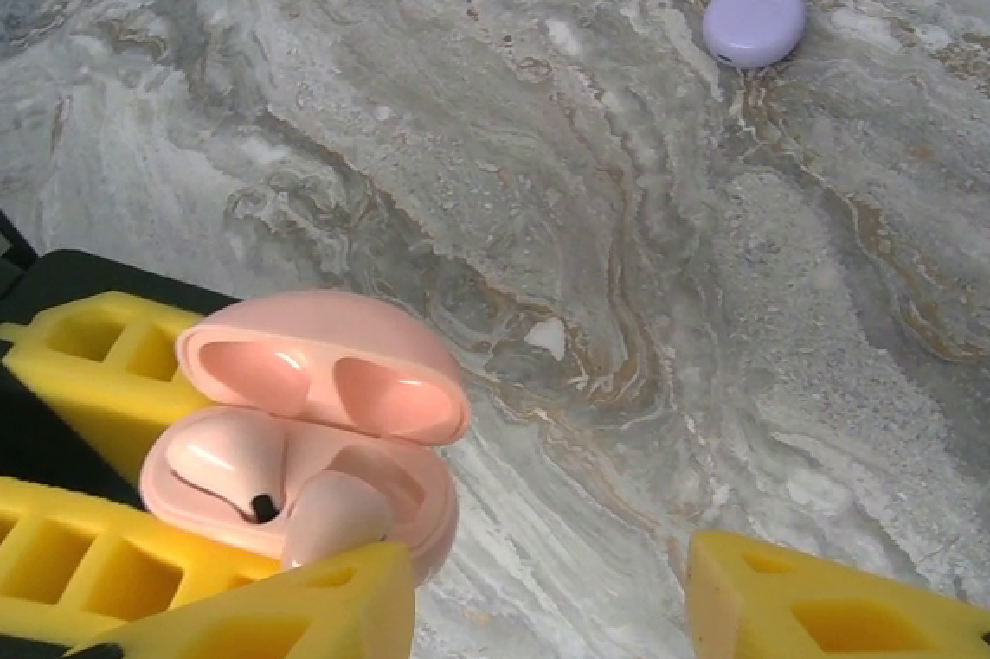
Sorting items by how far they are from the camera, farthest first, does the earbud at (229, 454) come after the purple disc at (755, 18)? yes
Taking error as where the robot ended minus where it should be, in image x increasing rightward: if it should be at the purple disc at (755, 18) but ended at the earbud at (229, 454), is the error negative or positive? negative
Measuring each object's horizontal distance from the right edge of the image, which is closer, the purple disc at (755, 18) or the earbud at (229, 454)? the purple disc
